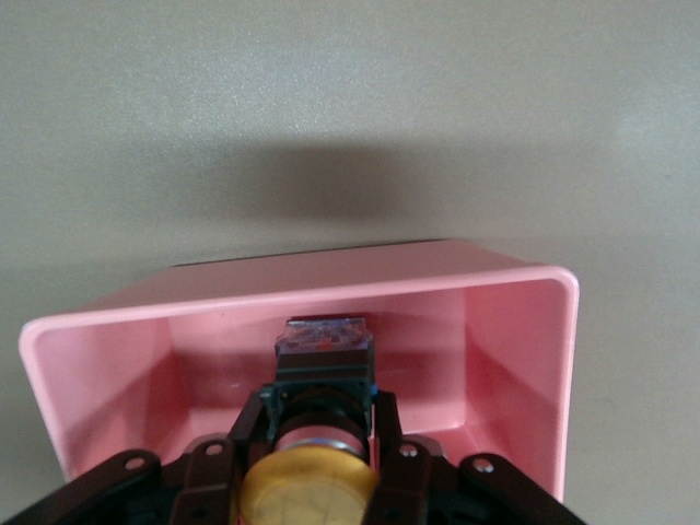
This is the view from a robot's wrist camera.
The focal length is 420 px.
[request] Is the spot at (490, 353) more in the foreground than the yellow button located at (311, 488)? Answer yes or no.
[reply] No.
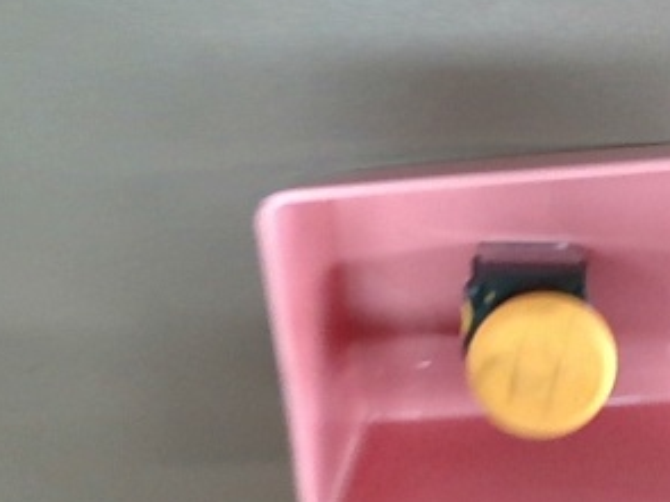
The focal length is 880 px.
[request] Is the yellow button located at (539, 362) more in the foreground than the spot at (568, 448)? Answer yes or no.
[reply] Yes.
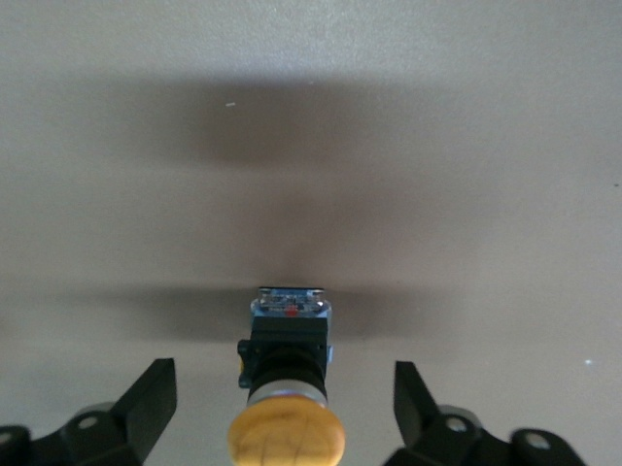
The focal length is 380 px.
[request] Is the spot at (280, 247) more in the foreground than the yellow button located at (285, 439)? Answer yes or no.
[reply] No.
